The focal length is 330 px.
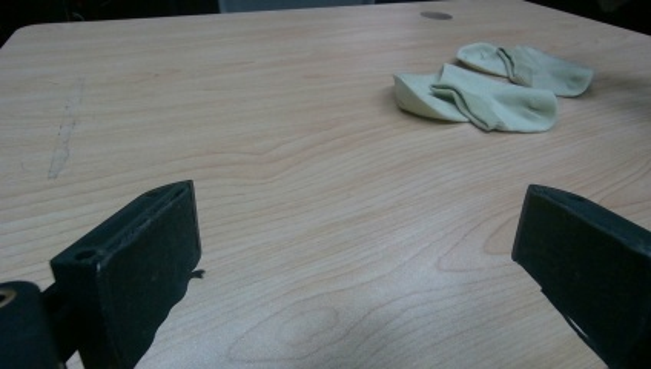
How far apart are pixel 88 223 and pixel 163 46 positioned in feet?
0.912

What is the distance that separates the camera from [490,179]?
20.9 cm

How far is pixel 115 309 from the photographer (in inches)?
2.26

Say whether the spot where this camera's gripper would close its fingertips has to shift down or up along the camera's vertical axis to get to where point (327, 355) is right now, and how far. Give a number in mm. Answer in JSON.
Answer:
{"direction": "down", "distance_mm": 56}

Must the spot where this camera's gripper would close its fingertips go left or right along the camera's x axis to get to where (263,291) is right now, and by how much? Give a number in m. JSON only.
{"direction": "left", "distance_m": 0.036}

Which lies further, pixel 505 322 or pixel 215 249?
pixel 215 249

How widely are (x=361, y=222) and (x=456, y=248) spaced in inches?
1.93

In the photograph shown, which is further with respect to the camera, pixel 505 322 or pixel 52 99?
pixel 52 99

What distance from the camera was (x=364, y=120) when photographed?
25.9 centimetres

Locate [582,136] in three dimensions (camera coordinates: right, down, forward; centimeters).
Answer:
(19.8, -3.8, 25.5)

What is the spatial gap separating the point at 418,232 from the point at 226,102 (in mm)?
190

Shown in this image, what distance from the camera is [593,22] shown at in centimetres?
53.9

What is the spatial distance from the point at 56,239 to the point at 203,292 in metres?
0.084

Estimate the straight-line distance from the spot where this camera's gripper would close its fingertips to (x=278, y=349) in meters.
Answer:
0.062

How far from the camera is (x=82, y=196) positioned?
7.26 inches

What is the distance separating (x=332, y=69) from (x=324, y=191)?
0.186 meters

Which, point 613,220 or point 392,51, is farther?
point 392,51

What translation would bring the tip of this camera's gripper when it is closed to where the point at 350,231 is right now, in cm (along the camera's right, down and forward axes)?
(0.3, 1.6, 5.8)

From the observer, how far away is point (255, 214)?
17.8 centimetres

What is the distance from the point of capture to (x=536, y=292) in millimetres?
148

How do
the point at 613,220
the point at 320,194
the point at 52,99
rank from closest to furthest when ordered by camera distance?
the point at 613,220 < the point at 320,194 < the point at 52,99

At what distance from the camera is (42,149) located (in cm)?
21.6

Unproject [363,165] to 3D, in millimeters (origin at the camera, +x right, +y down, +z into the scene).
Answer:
(24, -13, 215)

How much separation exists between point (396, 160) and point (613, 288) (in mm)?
159

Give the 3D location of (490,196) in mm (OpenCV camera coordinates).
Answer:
(98, 7, 197)

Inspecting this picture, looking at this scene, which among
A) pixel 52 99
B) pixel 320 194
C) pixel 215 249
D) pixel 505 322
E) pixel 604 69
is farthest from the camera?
pixel 604 69

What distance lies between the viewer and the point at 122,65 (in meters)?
0.331
